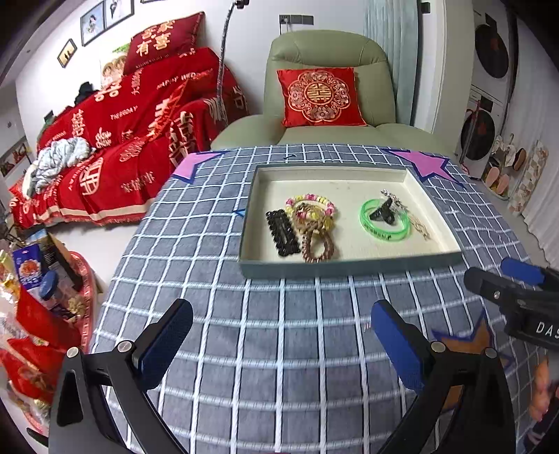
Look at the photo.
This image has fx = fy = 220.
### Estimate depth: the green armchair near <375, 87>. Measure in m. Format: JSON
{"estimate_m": 0.918}

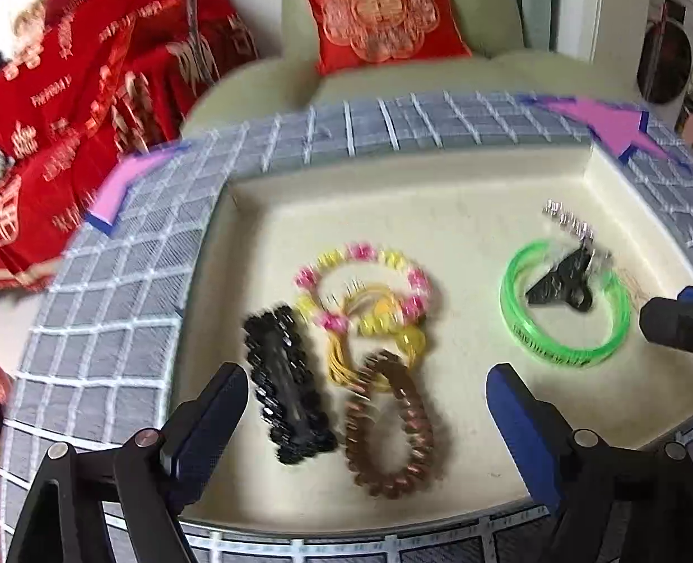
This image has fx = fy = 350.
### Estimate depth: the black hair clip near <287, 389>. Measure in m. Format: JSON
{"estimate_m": 0.153}

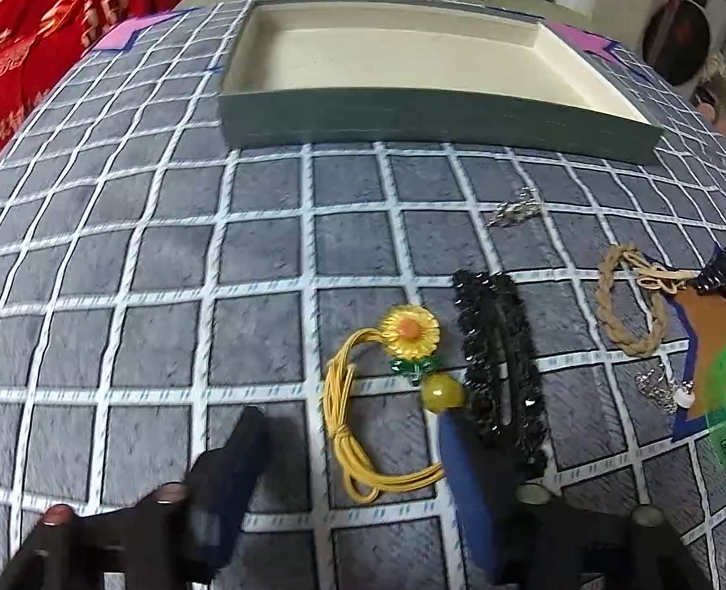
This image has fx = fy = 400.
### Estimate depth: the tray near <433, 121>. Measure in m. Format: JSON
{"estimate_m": 0.204}

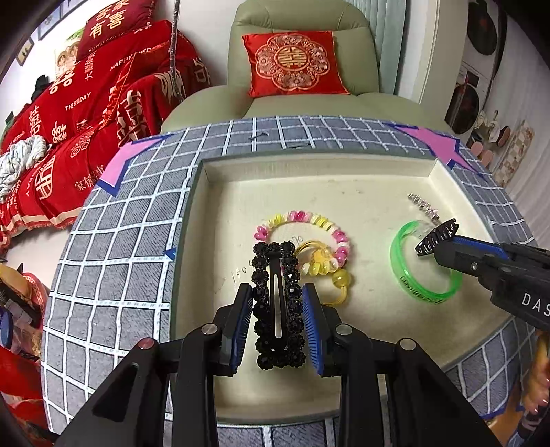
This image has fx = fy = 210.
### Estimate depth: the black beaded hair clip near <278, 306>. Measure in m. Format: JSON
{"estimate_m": 0.117}

